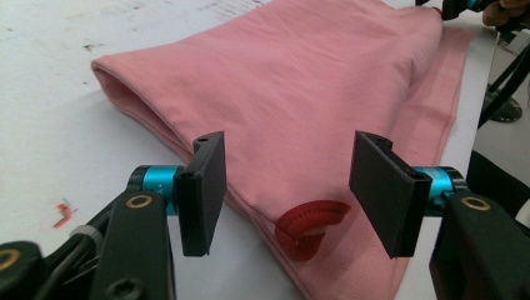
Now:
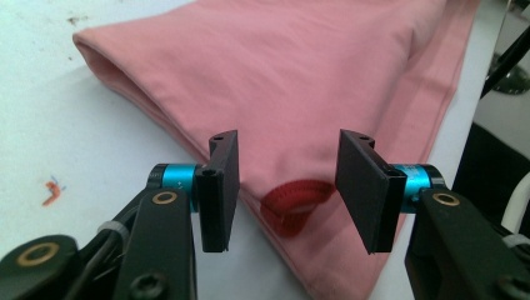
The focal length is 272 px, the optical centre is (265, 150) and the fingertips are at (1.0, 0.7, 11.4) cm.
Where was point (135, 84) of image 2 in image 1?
[150, 108]
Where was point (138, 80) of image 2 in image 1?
[153, 105]
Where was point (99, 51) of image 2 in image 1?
[116, 77]
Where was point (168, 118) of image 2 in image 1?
[181, 142]
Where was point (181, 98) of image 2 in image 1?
[195, 122]
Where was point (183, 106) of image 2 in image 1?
[196, 131]
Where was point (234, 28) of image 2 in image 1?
[242, 56]
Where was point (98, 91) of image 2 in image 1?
[111, 115]
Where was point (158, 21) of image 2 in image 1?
[172, 50]
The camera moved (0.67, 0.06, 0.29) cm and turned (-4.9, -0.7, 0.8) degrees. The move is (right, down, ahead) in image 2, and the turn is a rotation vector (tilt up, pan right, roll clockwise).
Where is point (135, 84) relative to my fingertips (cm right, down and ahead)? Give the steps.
In image 1: (150, 108)
Lens distortion: small
Corrected for the turn = (150, 108) rotated by (4.9, 0.7, -0.8) degrees = (151, 86)
Disparity in x = 151 - 135 = 16 px
Pixels from centre = 151 - 265 = -114 px
Depth = (focal length · move right - pixels from centre · move ahead) / disparity = (272 · 0.67 - (-114) · 0.29) / 16 = (182.24 - (-33.06)) / 16 = 215.3 / 16 = 13.5 cm
Right of the camera = (x - centre x) · depth / focal length = (135 - 265) · 13.5 / 272 = -6.5 cm
Down from the camera = (y - centre y) · depth / focal length = (84 - 150) · 13.5 / 272 = -3.3 cm
From the fingertips = (right, down, depth) - fingertips = (-6.5, -3.3, 13.5) - (1.0, 0.7, 11.4) = (-7.5, -4.0, 2.1) cm
If I closed now, would that point be between the fingertips? no
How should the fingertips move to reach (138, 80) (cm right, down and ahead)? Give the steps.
In image 1: (153, 105)
Lens distortion: small
Corrected for the turn = (153, 105) rotated by (4.9, 0.7, -0.8) degrees = (154, 83)
Disparity in x = 154 - 138 = 16 px
Pixels from centre = 154 - 265 = -111 px
Depth = (focal length · move right - pixels from centre · move ahead) / disparity = (272 · 0.67 - (-111) · 0.29) / 16 = (182.24 - (-32.19)) / 16 = 214.43 / 16 = 13.4 cm
Right of the camera = (x - centre x) · depth / focal length = (138 - 265) · 13.4 / 272 = -6.3 cm
Down from the camera = (y - centre y) · depth / focal length = (80 - 150) · 13.4 / 272 = -3.4 cm
From the fingertips = (right, down, depth) - fingertips = (-6.3, -3.4, 13.4) - (1.0, 0.7, 11.4) = (-7.3, -4.1, 2.0) cm
If I closed now, would that point be between the fingertips? no
